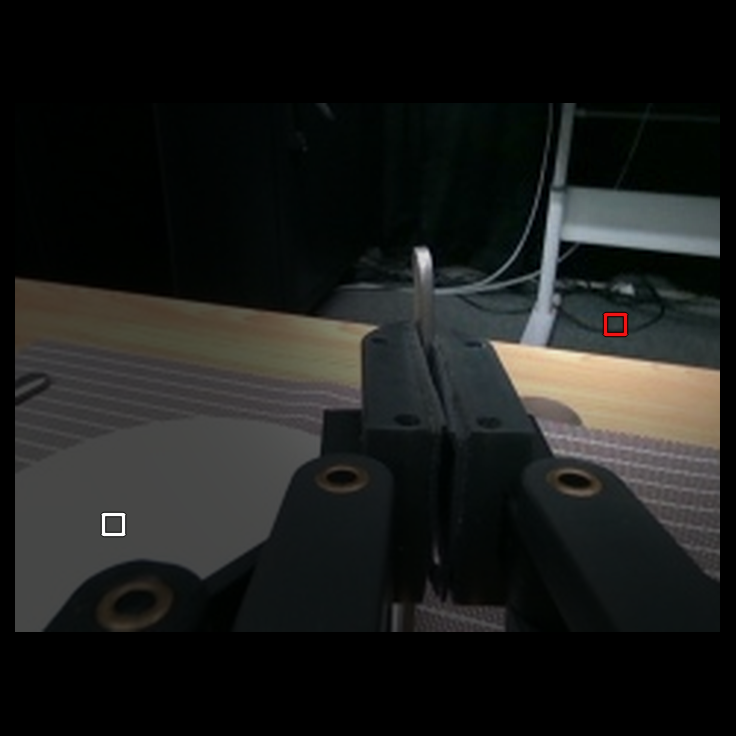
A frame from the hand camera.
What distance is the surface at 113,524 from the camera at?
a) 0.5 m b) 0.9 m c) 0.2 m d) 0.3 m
d
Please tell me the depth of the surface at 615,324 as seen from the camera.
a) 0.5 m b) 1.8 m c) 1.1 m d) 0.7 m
b
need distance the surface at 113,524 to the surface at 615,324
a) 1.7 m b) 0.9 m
a
